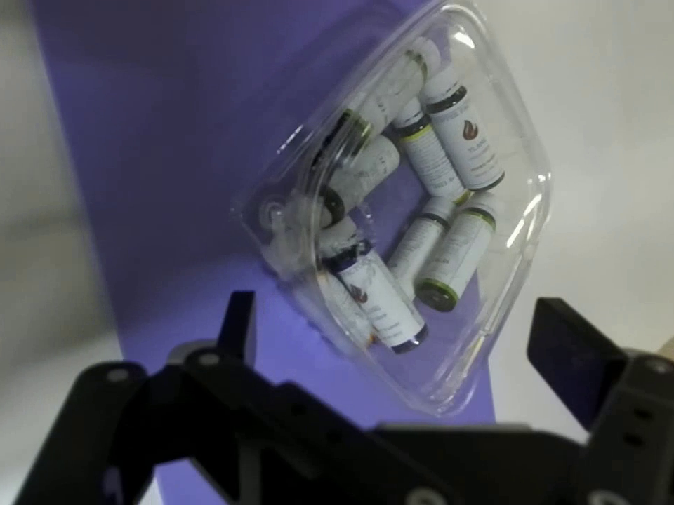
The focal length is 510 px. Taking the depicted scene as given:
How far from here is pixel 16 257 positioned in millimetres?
187

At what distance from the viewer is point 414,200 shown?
337 mm

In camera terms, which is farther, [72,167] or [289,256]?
[289,256]

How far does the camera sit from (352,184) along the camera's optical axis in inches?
10.42

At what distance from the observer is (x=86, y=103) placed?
0.202 meters

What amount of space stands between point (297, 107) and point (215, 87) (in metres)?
0.049

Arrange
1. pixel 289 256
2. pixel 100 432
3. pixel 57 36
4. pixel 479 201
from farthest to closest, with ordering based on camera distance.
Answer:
pixel 479 201 → pixel 289 256 → pixel 57 36 → pixel 100 432

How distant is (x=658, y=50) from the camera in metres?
0.625

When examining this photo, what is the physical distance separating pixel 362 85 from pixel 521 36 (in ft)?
0.795

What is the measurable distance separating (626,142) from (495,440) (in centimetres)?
57.4

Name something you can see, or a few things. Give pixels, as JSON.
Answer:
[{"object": "clear container", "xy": [516, 207]}]

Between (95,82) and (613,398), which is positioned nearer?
(613,398)

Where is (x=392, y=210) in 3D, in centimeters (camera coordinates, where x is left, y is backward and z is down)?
(-3.4, -32.4, -2.6)

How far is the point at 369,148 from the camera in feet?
0.899

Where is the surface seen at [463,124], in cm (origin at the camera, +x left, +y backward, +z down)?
(-7.0, -29.3, -7.1)

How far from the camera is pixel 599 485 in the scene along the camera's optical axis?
7.6 centimetres

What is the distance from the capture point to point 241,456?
9.6 centimetres

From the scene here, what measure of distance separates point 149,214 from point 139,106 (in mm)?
46
